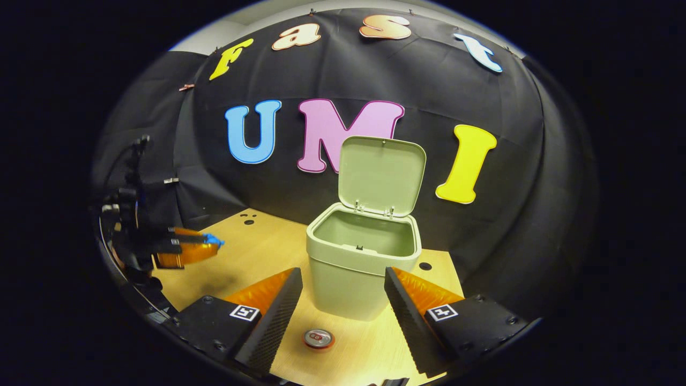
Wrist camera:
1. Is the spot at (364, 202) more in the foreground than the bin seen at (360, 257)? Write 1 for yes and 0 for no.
0
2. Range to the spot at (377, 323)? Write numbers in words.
thirty-one centimetres
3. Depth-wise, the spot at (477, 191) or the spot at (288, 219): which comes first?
the spot at (477, 191)
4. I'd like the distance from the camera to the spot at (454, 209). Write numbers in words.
fifty-one centimetres
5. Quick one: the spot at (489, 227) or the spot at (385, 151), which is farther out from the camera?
the spot at (489, 227)
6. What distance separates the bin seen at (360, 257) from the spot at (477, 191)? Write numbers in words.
forty-nine centimetres
